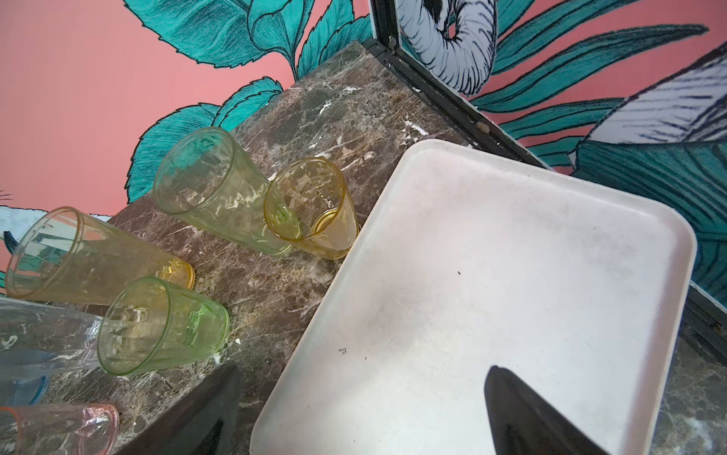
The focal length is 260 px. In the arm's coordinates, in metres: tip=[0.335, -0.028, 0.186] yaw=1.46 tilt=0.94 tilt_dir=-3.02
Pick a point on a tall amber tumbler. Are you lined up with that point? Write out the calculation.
Tall amber tumbler: pixel (77, 259)
Spot straight below the gripper: (410, 369)
Error right in the image ≈ -0.275 m
Error up in the image ≈ 0.085 m
Image right, in the arm's axes = (cos(yaw), sin(yaw)) = (cos(1.46), sin(1.46)) = (0.111, 0.994)
Image up, in the arm's axes = (-sin(yaw), cos(yaw)) = (-0.994, 0.111)
Move = error right * image right + error up * image up = -0.275 * (0.111, 0.994) + 0.085 * (-0.994, 0.111) = (-0.115, -0.264) m
New position = tip + move = (0.335, -0.028) + (-0.115, -0.264) = (0.220, -0.292) m
Length of the move = sqrt((-0.115)^2 + (-0.264)^2) = 0.288 m
Lined up (within 0.02 m)? 0.288 >= 0.02, so no
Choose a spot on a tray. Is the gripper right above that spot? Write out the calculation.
Tray: pixel (508, 264)
Spot straight below the gripper: (410, 369)
Error right in the image ≈ 0.104 m
Error up in the image ≈ 0.087 m
Image right, in the arm's axes = (cos(yaw), sin(yaw)) = (cos(1.46), sin(1.46)) = (0.111, 0.994)
Image up, in the arm's axes = (-sin(yaw), cos(yaw)) = (-0.994, 0.111)
Move = error right * image right + error up * image up = 0.104 * (0.111, 0.994) + 0.087 * (-0.994, 0.111) = (-0.075, 0.113) m
New position = tip + move = (0.335, -0.028) + (-0.075, 0.113) = (0.260, 0.085) m
Length of the move = sqrt((-0.075)^2 + 0.113^2) = 0.136 m
Lined up (within 0.02 m)? 0.136 >= 0.02, so no
